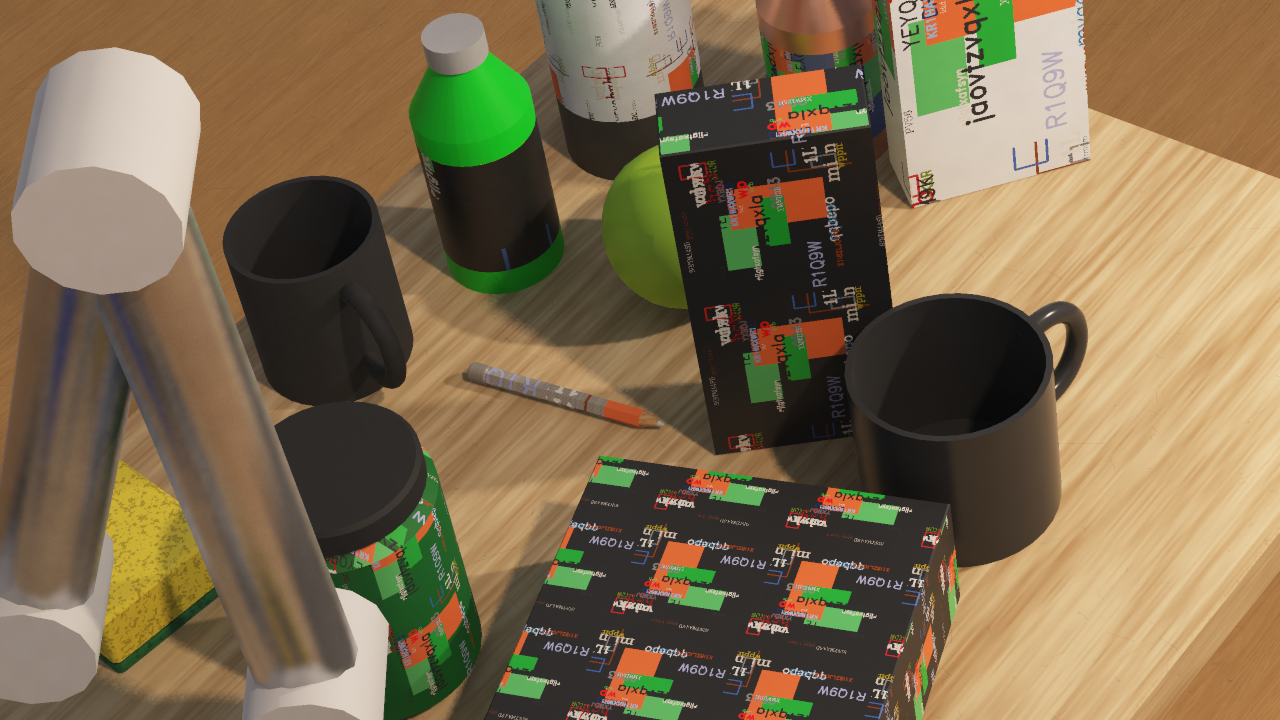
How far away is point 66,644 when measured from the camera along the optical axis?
3.700 ft

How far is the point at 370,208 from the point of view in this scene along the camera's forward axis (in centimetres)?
137.3

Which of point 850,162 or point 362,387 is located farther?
point 362,387

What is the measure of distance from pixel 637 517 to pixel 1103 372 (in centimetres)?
24.8

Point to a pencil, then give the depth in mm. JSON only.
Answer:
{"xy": [561, 396], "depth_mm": 1367}

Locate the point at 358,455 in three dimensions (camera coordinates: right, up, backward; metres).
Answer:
(-0.116, -0.040, -1.195)

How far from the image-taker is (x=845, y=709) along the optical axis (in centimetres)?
114.3

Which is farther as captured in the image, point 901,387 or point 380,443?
point 901,387

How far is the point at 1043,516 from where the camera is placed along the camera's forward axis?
4.157 feet

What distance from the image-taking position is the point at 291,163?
2.92 meters

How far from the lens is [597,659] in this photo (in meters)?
1.18

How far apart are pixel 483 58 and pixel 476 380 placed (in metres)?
0.15

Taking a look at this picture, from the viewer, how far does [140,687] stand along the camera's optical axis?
50.70 inches

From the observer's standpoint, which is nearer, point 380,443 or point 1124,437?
point 380,443

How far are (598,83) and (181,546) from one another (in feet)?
1.05

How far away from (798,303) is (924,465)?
98 mm

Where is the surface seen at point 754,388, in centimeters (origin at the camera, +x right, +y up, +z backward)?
(5.2, -1.3, -130.6)

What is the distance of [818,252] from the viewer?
125.0cm
